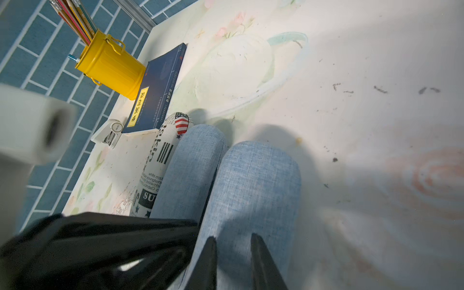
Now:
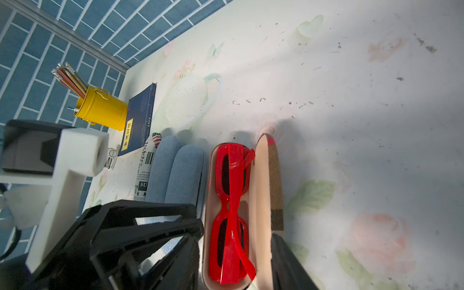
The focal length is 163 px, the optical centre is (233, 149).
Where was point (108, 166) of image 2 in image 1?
[108, 142]
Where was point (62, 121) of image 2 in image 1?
[67, 74]
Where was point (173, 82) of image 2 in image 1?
[212, 44]
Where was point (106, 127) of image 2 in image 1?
[116, 93]
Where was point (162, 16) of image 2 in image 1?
out of view
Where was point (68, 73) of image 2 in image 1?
[70, 3]
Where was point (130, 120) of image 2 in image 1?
[145, 89]
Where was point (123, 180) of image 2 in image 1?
[122, 167]
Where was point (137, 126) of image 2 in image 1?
[152, 98]
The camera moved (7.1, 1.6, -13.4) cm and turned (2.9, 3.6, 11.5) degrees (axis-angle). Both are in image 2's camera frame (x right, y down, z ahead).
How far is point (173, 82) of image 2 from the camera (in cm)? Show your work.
Match in image 1: (212, 44)
Lens distortion: small, but non-square pixels can throw off triangulation
Depth by eye ~ 43.3 cm
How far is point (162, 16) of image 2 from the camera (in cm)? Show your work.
Match in image 1: out of view, so can't triangulate
Depth by eye ~ 47.8 cm
